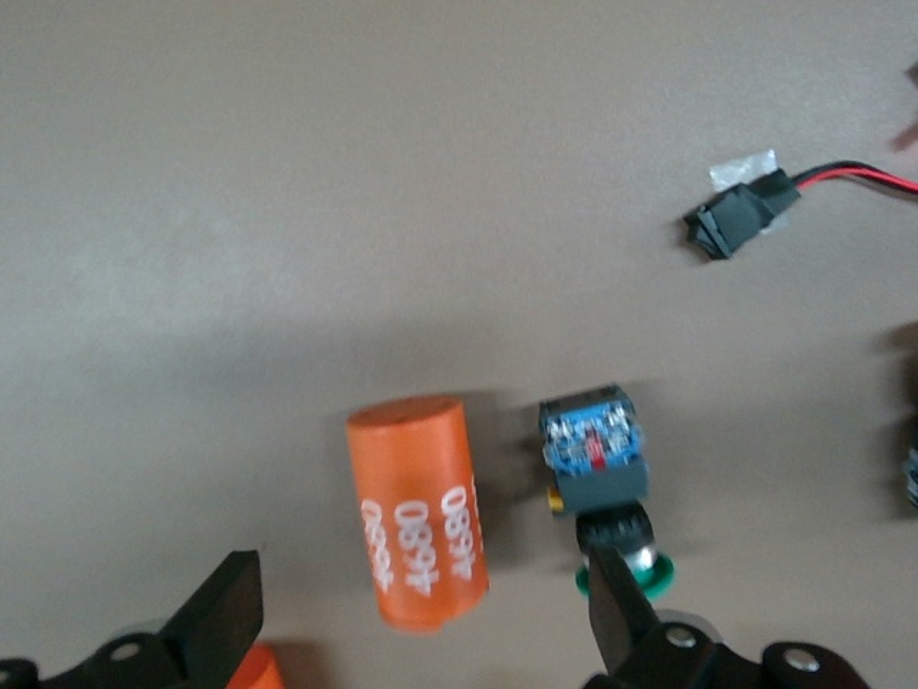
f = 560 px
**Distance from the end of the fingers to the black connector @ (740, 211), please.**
6 in

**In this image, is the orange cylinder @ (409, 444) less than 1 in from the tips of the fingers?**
No

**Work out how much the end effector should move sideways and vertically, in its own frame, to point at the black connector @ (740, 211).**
4 in to the right, 4 in up

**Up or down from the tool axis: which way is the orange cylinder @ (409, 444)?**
Up

